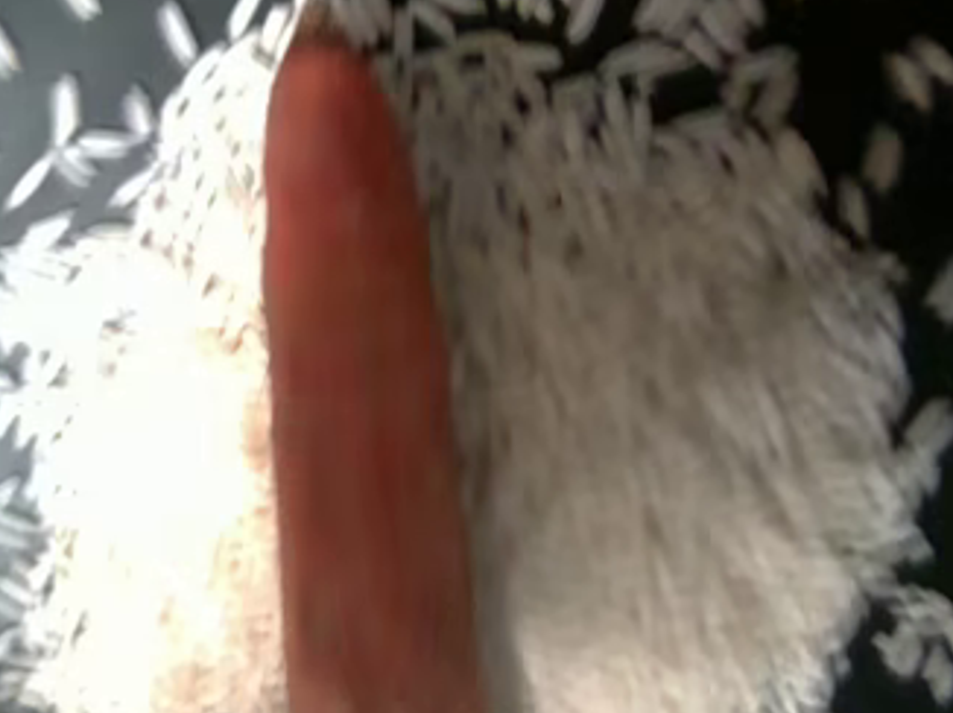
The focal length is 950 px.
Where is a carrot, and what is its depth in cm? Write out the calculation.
Location: (372, 530)
Edges: (280, 507), (457, 487)
Size in pixels = sqrt((457 - 280)**2 + (507 - 487)**2) = 178 px
True size ~ 2.0 cm
Distance from the camera = focal length * true size / size in pixels = 950 * 2.0 / 178 = 10.7 cm
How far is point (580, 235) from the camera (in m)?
0.109
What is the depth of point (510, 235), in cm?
10.9
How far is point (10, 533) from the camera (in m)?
0.131
